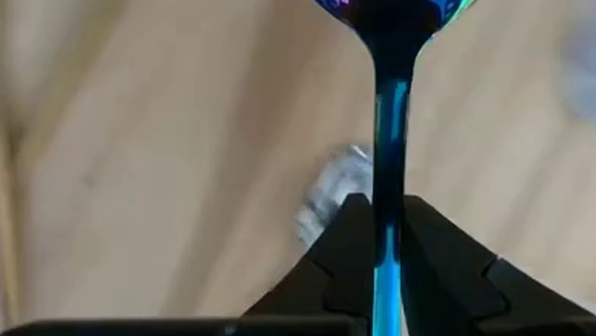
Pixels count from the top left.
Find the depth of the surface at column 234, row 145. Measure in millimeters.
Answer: Somewhere near 199mm.
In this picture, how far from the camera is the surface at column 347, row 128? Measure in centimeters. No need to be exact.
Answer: Somewhere near 20cm.
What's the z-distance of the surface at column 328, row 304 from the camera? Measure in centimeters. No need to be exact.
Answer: Maybe 6cm.
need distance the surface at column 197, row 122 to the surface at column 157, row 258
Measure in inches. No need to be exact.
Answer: ~2in
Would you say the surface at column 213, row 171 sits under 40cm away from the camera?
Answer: Yep
